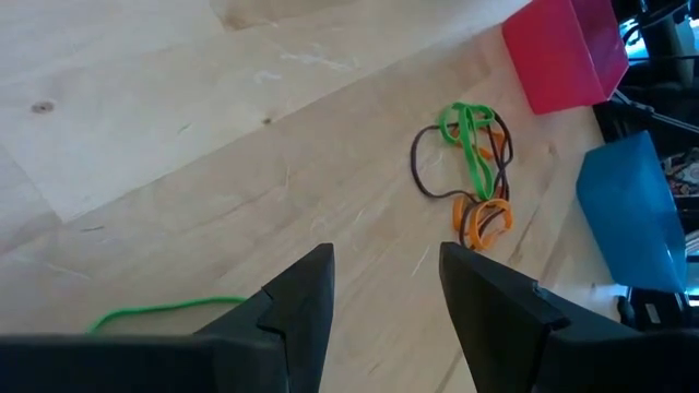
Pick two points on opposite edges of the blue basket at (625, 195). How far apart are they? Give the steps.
Real span ~ 18.9 cm
Edge pixels: (606, 146), (659, 289)
Span in pixels = sqrt((659 - 606)**2 + (289 - 146)**2) = 153 px
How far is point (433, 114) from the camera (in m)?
0.267
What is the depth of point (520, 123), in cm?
36.4
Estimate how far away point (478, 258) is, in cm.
9.1
